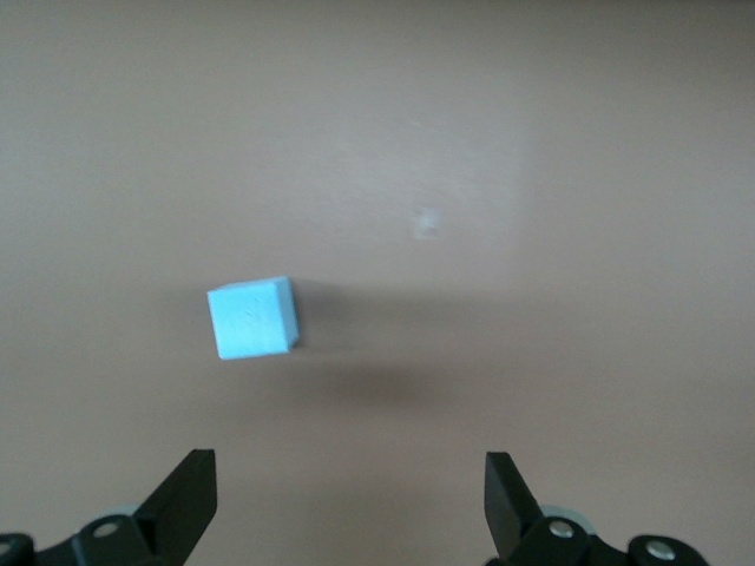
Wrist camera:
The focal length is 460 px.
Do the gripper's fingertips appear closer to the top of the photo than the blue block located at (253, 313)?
no
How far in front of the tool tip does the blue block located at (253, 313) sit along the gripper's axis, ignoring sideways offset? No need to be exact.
23 centimetres
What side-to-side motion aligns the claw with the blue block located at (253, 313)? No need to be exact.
left: 10 centimetres
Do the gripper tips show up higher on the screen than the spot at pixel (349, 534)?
yes
